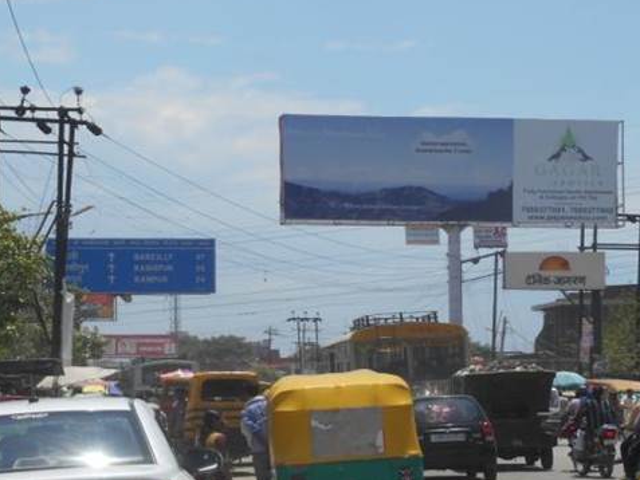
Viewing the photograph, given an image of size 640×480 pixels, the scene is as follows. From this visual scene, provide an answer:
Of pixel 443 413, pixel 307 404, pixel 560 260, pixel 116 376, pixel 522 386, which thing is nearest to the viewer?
pixel 307 404

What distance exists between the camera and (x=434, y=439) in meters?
26.7

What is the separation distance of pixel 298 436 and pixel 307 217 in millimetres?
35624

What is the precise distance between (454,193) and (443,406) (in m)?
24.1

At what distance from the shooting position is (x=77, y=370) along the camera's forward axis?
125ft

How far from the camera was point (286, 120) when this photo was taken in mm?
50093

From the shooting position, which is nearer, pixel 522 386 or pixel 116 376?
pixel 522 386

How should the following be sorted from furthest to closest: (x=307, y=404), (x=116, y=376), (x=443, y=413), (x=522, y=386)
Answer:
(x=116, y=376) > (x=522, y=386) > (x=443, y=413) > (x=307, y=404)

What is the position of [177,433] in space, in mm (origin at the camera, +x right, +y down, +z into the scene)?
(-3667, 4995, 38629)

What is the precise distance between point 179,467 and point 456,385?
86.3ft

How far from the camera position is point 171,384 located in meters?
41.5

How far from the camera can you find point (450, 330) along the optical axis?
39355mm

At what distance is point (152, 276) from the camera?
55736 millimetres

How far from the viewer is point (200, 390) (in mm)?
35612

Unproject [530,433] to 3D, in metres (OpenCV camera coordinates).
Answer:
(4.49, 4.13, 31.99)

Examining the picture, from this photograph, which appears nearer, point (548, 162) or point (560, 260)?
point (548, 162)

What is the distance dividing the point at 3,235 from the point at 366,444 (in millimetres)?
28327

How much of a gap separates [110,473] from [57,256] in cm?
3370

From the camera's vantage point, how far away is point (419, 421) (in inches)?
1054

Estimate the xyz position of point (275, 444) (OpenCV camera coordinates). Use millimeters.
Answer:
(-431, 1990, 14586)

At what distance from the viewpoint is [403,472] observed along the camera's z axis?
47.2 feet

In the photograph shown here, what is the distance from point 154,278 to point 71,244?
3717 mm

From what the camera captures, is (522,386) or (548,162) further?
(548,162)
